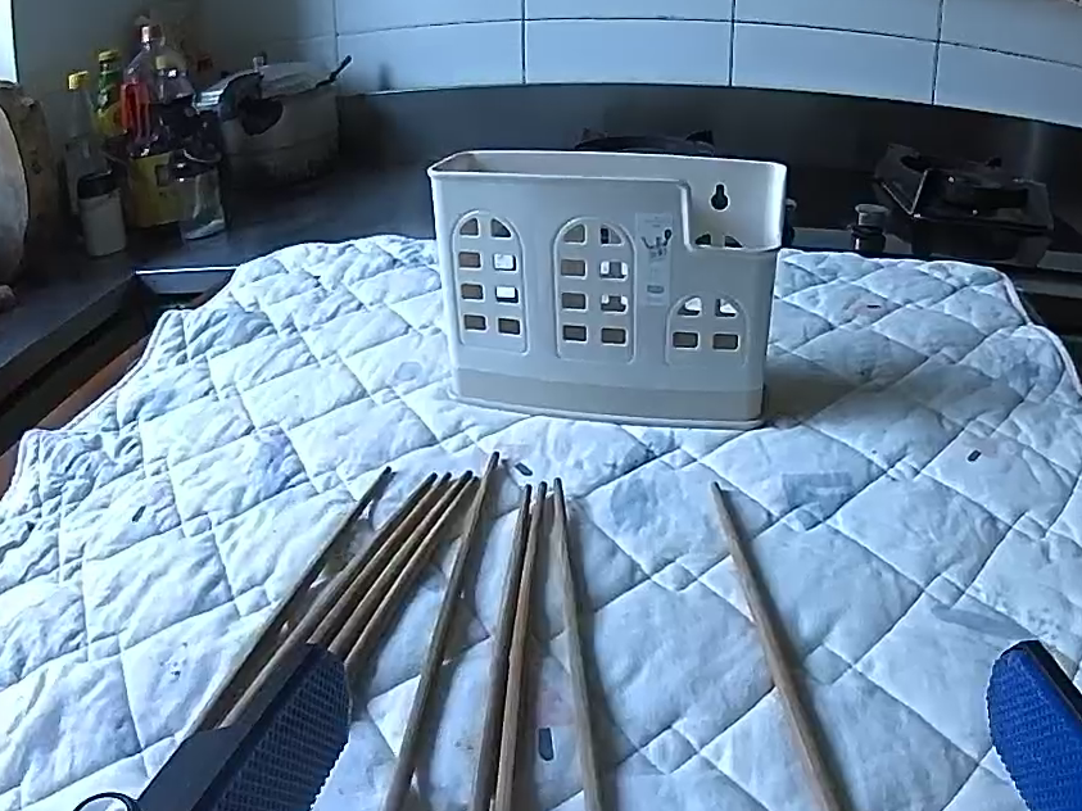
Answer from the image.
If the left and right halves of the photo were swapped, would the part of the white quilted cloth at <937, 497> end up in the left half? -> yes
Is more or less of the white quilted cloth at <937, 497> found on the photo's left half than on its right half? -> less
